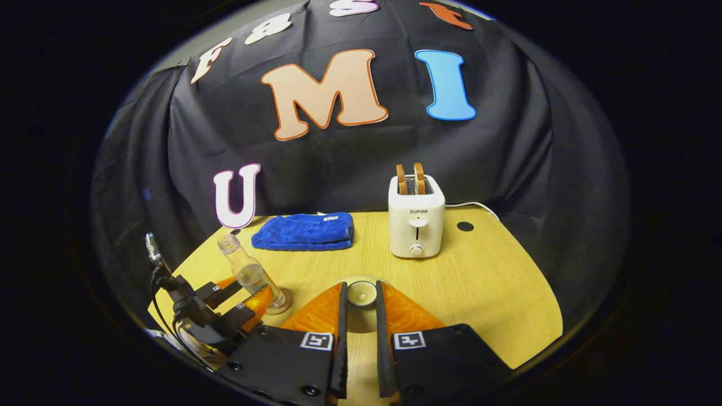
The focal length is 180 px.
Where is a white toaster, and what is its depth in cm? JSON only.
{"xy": [414, 209], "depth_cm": 35.7}
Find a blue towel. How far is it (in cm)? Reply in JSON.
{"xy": [299, 232], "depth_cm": 54.8}
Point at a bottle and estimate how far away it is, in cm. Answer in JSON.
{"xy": [251, 277], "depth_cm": 25.0}
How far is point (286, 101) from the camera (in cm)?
48.7
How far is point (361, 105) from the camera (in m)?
0.496
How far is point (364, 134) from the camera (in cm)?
55.4
